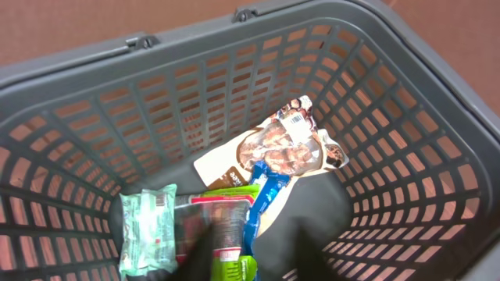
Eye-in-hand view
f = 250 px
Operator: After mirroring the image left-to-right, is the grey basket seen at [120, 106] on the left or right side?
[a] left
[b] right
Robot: [b] right
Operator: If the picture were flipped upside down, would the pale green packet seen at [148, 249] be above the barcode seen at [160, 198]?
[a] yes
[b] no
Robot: [a] yes
